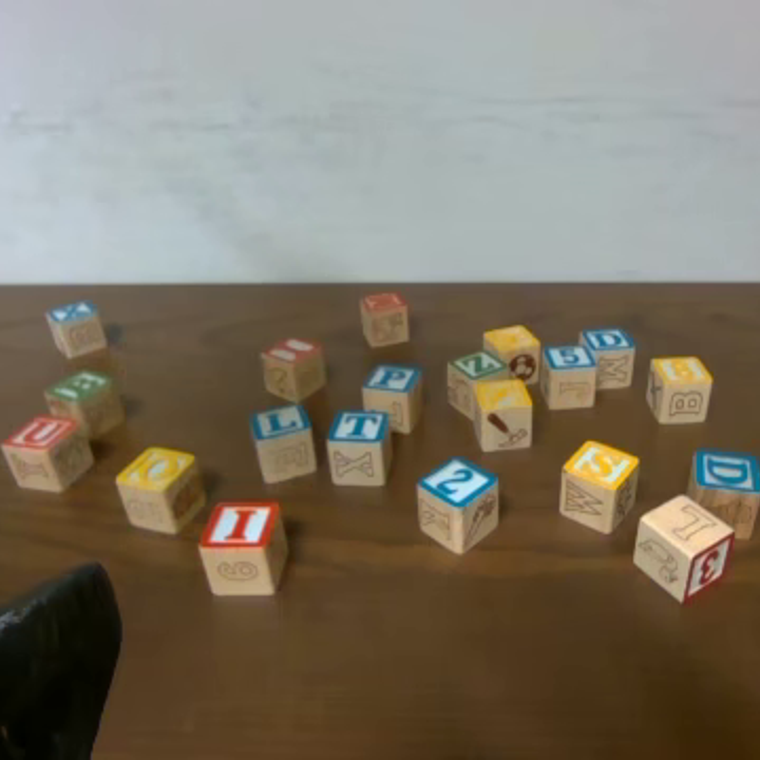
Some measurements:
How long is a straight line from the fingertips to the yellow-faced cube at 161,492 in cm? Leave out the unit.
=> 28.3
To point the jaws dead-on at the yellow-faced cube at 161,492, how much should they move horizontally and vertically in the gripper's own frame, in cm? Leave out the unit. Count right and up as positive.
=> [-14.7, -12.1]
